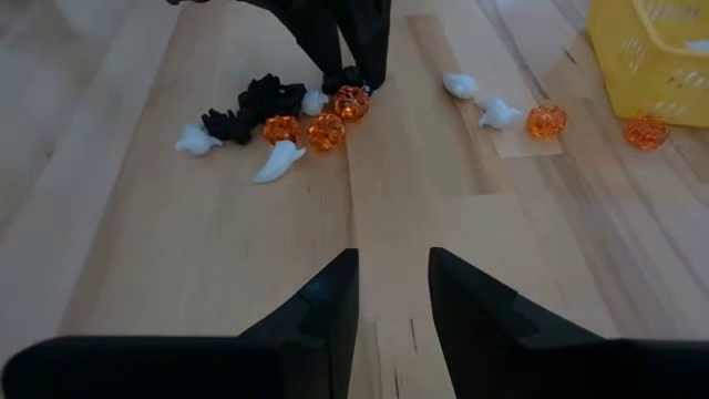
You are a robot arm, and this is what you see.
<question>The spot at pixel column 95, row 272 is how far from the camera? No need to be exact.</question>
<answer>17 centimetres</answer>
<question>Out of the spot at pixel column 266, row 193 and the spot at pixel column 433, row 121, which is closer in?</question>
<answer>the spot at pixel column 266, row 193</answer>
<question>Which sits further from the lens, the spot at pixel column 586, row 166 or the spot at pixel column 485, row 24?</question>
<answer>the spot at pixel column 485, row 24</answer>
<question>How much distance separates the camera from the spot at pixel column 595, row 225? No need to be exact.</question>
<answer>19 centimetres</answer>
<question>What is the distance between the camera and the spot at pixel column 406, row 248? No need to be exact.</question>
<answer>18 centimetres</answer>
